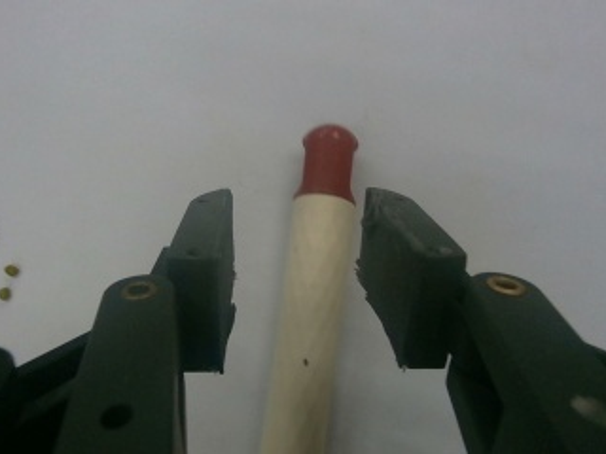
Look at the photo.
* **the red cap z distance from camera:** 15.1 centimetres
* **the spot at pixel x=557, y=231 ↔ the brush handle seen at x=313, y=292 distance:** 9.7 centimetres
